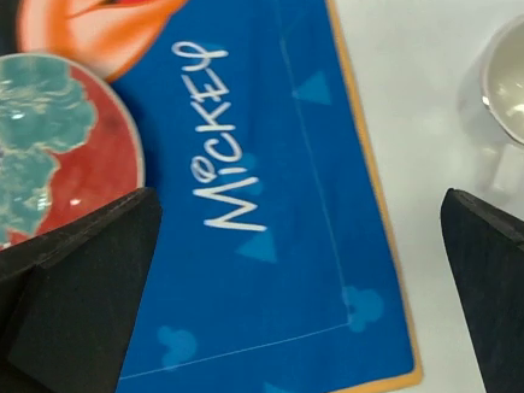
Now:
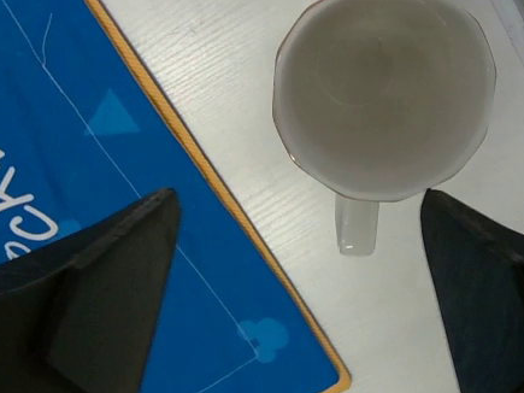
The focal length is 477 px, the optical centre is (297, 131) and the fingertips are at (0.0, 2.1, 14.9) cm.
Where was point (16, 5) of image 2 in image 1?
[281, 0]
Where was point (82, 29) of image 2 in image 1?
[318, 27]
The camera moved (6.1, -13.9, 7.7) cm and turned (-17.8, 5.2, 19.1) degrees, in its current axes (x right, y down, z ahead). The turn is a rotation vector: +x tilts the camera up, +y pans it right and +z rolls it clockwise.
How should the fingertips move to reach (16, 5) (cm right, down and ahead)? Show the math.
In image 1: (281, 0)
Lens distortion: small
Without the rotation = (281, 0) rotated by (17.8, -5.2, -19.1) degrees = (156, -157)
Parallax in y = -157 - 5 = -162 px
Pixels from centre = -157 - 131 = -288 px
Depth = (focal length × move down - pixels from centre × move ahead) / parallax = (477 × (-13.9) - (-288) × 7.7) / (-162) = (-6630.3 - (-2217.6)) / (-162) = -4412.7 / (-162) = 27.2 cm
Right of the camera ≈ -16.2 cm
Down from the camera ≈ -7.3 cm
Offset = (right, down, depth) - fingertips = (-16.2, -7.3, 27.2) - (0.0, 2.1, 14.9) = (-16.2, -9.4, 12.3) cm
Between the fingers? no
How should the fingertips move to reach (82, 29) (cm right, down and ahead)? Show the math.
In image 1: (318, 27)
Lens distortion: small
Without the rotation = (318, 27) rotated by (17.8, -5.2, -19.1) degrees = (208, -137)
Parallax in y = -137 - 29 = -166 px
Pixels from centre = -137 - 131 = -268 px
Depth = (focal length × move down - pixels from centre × move ahead) / parallax = (477 × (-13.9) - (-268) × 7.7) / (-166) = (-6630.3 - (-2063.6)) / (-166) = -4566.7 / (-166) = 27.5 cm
Right of the camera ≈ -12.5 cm
Down from the camera ≈ -6.0 cm
Offset = (right, down, depth) - fingertips = (-12.5, -6.0, 27.5) - (0.0, 2.1, 14.9) = (-12.5, -8.1, 12.6) cm
Between the fingers? no
